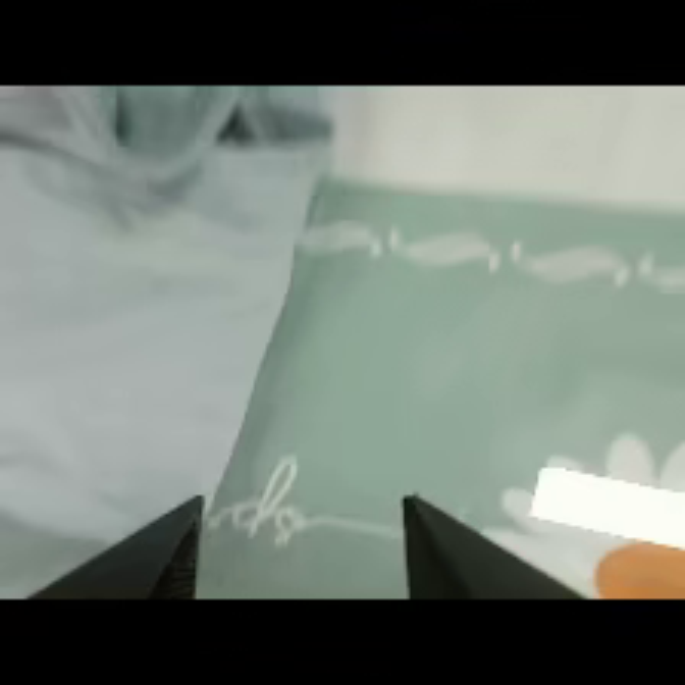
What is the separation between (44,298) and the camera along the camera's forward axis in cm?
25.9

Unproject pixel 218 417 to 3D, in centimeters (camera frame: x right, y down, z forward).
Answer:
(-3.0, 1.4, 26.6)

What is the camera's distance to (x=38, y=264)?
253 mm

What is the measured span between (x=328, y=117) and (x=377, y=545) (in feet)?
0.54

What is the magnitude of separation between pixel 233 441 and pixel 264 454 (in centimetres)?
1.3

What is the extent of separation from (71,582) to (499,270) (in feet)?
0.48

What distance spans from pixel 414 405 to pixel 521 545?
0.07m

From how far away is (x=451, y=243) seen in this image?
21.1 centimetres

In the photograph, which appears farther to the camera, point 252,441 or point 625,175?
point 252,441

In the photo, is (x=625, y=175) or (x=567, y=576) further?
(x=567, y=576)

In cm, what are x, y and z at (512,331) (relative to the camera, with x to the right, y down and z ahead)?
(6.7, -1.5, 21.9)

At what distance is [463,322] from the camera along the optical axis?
222 millimetres

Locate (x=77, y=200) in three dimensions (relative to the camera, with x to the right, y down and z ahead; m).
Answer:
(-0.074, -0.061, 0.237)

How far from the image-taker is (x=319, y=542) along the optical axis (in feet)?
0.94

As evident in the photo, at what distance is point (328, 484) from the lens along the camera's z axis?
27.1 cm

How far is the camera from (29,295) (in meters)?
0.26

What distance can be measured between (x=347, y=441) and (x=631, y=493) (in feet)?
0.32

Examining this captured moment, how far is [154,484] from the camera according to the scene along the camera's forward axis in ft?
0.94

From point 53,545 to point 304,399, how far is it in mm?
139

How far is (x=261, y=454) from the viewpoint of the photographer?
0.890ft

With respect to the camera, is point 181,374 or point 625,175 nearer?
point 625,175
